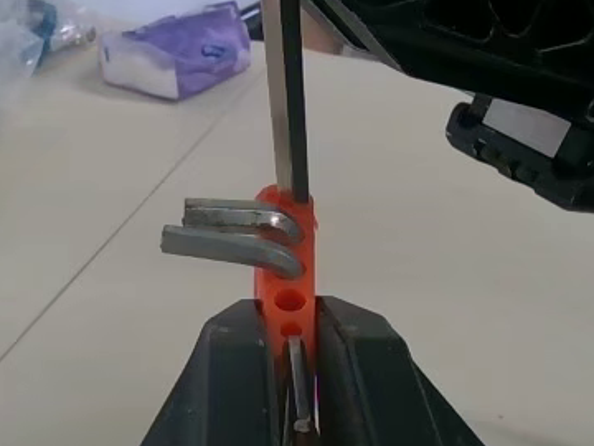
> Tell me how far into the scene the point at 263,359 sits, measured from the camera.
7 centimetres
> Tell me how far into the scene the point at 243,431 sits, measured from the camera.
6 centimetres
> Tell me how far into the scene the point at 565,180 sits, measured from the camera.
12 centimetres
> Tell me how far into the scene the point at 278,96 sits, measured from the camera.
9 centimetres
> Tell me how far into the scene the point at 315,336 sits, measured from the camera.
9 centimetres
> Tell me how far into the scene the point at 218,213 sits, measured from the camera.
10 centimetres
